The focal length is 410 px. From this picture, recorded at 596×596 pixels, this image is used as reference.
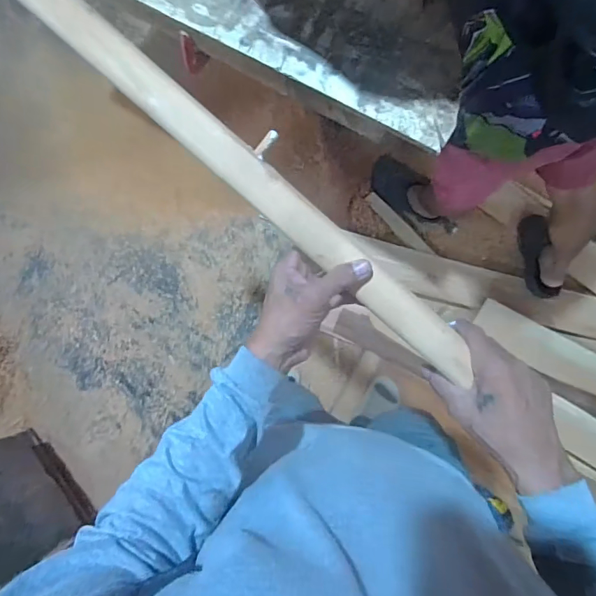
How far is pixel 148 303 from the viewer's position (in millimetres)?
1412

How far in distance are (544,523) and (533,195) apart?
1093mm

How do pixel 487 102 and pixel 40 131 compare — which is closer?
pixel 487 102

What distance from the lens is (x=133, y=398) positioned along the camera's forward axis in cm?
138.8

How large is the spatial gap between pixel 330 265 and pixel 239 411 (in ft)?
0.526

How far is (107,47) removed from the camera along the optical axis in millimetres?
371

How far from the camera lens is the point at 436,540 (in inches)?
11.05

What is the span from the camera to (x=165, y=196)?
1412 mm

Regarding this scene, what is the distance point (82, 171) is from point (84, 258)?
1.013ft

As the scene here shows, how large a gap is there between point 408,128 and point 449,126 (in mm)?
63

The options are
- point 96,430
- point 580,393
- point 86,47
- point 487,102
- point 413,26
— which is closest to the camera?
point 86,47

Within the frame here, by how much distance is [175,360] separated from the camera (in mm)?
1400

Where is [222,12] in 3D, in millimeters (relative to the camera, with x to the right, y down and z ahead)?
(-133, -506, 700)

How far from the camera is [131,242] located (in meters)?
1.437

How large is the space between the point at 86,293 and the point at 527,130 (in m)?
1.392

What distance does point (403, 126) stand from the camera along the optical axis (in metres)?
0.649

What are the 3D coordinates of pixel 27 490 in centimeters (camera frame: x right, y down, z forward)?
(-70.8, 50.0, 109.7)

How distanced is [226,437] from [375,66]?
61.3 centimetres

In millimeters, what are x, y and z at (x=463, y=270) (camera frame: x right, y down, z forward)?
(516, -91, 1293)

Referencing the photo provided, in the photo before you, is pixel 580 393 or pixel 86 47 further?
pixel 580 393

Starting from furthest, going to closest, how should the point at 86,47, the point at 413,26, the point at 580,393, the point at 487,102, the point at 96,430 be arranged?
the point at 96,430
the point at 580,393
the point at 413,26
the point at 487,102
the point at 86,47

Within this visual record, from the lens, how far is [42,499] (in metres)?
1.143
